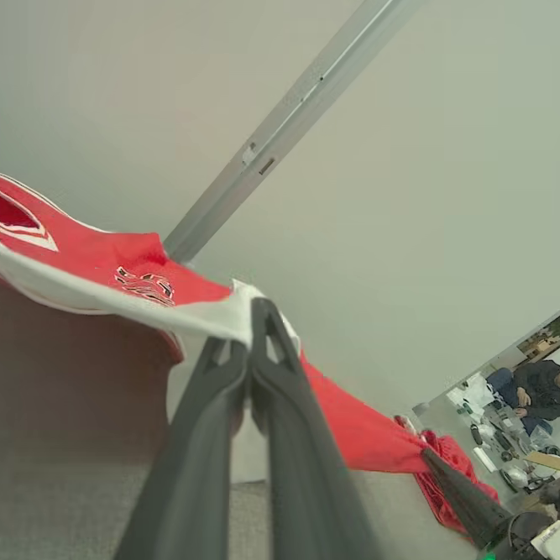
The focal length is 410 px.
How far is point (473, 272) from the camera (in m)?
1.023
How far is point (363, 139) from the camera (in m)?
0.739
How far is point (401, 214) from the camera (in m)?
0.866
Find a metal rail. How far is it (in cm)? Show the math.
Location: (280, 127)
Edges: (274, 107), (304, 135)
Apparent size = √((304 - 274)² + (135 - 107)²) = 41 px
Real size ≈ 7.2 cm
Depth = focal length · real size / apparent size = 410 · 7.2 / 41 = 72.0 cm
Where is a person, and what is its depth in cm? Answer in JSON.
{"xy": [547, 391], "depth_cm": 291.7}
